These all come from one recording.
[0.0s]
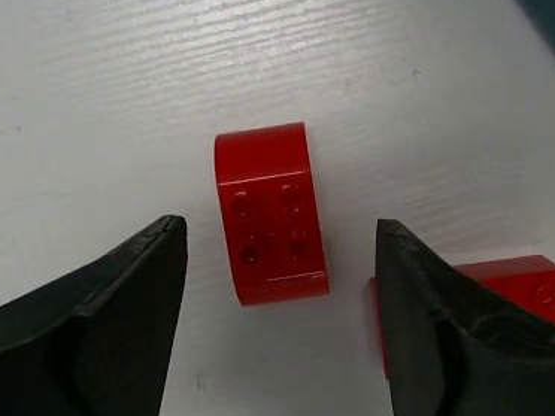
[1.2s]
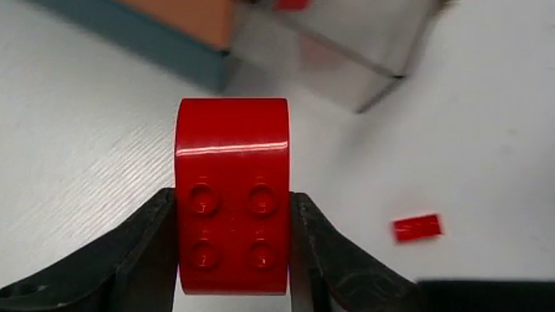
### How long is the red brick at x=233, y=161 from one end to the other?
57 millimetres

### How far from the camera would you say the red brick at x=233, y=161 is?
133 millimetres

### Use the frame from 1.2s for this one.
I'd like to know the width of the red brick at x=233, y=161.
31 millimetres

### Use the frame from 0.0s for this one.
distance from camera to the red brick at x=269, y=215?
195 millimetres

